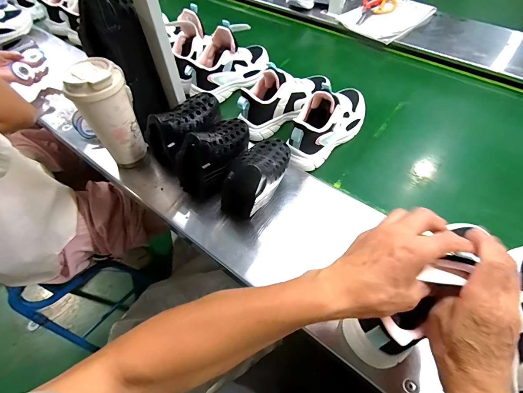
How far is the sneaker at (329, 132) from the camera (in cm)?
58.1
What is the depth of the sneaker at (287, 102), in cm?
62.5
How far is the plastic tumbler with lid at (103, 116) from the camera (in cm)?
49.7
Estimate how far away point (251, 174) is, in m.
0.430
